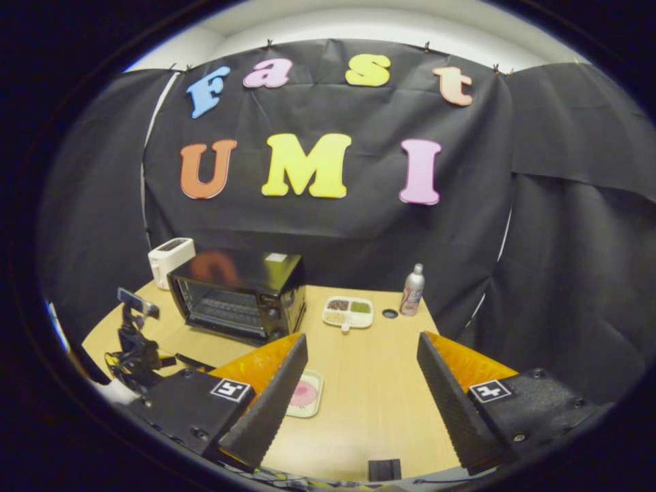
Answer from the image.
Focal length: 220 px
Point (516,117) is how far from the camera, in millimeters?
Close to 499 mm.
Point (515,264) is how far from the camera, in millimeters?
Close to 582 mm.
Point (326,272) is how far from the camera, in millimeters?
Close to 879 mm.
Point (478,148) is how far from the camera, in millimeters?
Close to 622 mm.
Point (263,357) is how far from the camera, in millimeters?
Close to 111 mm.
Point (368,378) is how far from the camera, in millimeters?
Close to 397 mm.
